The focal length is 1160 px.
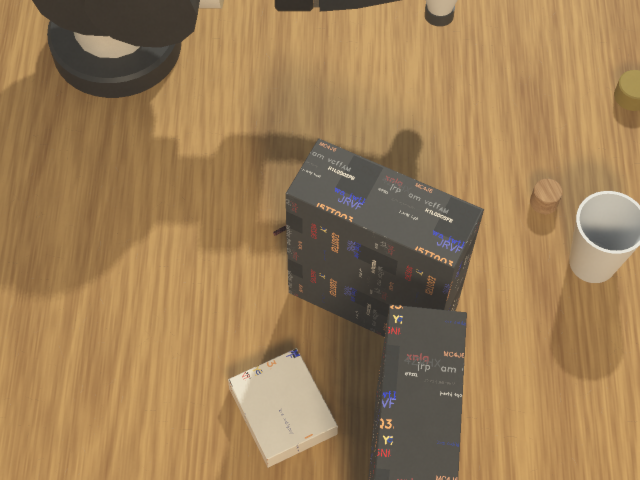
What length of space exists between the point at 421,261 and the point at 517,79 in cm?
38.9

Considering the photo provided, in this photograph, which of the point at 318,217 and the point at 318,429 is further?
the point at 318,429

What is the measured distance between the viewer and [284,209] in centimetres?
118.9

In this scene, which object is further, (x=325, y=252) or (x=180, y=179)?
(x=180, y=179)

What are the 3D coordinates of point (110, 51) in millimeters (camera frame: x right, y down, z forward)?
(-221, -199, 1223)

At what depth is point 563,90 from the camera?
126.1 centimetres

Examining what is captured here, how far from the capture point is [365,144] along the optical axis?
1226 mm

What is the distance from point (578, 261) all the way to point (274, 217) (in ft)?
1.01

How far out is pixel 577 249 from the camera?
1.11m

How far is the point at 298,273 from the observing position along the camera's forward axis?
1.09 m

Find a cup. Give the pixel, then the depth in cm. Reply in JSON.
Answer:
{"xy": [608, 231], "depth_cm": 114.9}

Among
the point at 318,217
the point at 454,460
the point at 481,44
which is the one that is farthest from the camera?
the point at 481,44

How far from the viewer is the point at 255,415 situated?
105.8 cm

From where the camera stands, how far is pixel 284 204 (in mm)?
1191

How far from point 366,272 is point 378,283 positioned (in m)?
0.02

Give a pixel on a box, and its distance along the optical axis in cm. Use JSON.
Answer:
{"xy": [374, 238], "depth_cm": 96.2}

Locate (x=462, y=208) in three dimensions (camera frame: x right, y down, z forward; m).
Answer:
(0.119, -0.026, 0.966)

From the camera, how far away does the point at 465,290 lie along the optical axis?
1148 mm

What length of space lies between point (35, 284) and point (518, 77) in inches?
22.03
